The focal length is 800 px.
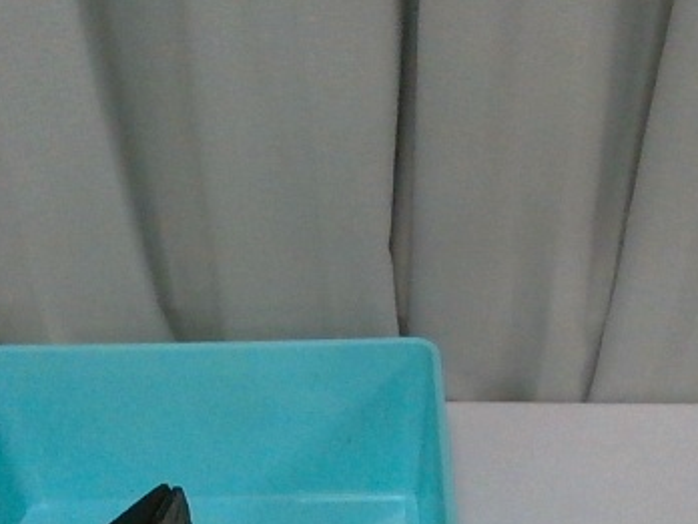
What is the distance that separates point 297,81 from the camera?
1.348 ft

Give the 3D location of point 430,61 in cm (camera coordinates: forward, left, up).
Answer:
(40.7, -4.1, 10.0)

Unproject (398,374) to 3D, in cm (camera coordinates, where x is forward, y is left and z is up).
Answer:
(41.1, -2.6, -5.8)

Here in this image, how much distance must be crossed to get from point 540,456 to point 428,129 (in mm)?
210

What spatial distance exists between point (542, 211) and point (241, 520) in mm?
241

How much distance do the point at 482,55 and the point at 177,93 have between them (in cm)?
16.1

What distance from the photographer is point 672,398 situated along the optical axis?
51.6 cm

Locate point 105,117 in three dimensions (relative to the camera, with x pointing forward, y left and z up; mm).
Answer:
(430, 124, 73)

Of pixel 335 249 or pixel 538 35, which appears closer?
pixel 538 35

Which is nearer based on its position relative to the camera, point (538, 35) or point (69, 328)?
point (538, 35)

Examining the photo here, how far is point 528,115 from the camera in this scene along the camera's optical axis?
0.42 m

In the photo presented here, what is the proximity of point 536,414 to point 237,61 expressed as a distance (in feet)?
0.94

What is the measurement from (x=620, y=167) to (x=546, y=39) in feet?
0.30

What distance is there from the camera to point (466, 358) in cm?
51.5

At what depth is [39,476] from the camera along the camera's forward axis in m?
0.45

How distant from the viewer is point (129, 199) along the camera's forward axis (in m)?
0.46

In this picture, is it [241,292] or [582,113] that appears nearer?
[582,113]

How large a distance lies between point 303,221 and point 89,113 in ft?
0.40

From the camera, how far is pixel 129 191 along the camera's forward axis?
1.502 ft

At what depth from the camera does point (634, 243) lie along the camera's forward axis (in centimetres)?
45.3

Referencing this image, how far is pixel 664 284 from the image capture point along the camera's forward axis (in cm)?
46.4
